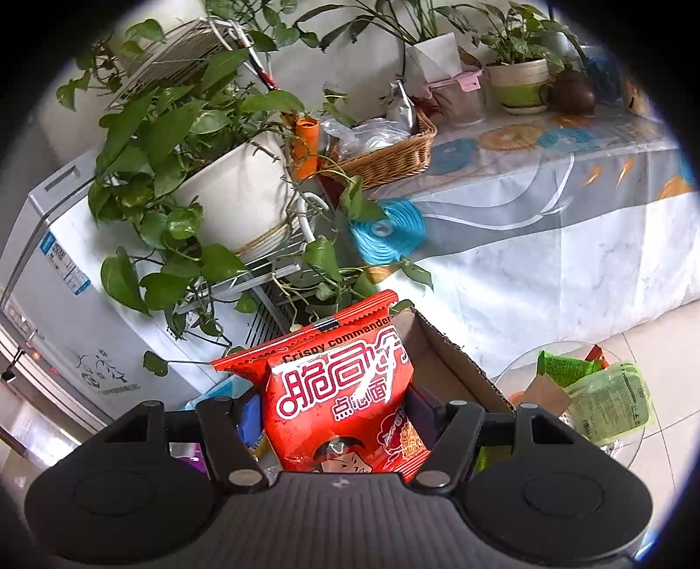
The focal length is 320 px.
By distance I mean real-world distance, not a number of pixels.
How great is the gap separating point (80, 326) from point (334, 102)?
2.086ft

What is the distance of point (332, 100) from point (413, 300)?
401 mm

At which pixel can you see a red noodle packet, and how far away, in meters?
(346, 398), 0.116 meters

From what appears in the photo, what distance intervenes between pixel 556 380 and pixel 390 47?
0.710m

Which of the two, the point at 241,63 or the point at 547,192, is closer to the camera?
the point at 241,63

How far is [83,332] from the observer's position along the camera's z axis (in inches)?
18.53

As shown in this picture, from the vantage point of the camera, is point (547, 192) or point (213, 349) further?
point (213, 349)

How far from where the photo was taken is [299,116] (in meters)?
0.445

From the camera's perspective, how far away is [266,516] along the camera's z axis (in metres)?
0.044

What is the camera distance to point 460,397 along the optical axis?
1.021 ft

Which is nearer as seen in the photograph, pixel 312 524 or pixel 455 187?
pixel 312 524

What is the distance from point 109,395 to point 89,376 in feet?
0.245

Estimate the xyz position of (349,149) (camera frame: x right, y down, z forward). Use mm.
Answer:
(15, -225, 454)

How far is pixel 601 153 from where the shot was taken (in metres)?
0.306

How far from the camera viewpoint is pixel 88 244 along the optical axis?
1.262 ft

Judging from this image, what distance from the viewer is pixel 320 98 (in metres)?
0.613

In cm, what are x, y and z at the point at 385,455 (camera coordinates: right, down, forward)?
(1.8, 6.2, 11.9)

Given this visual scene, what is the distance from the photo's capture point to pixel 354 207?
0.413m
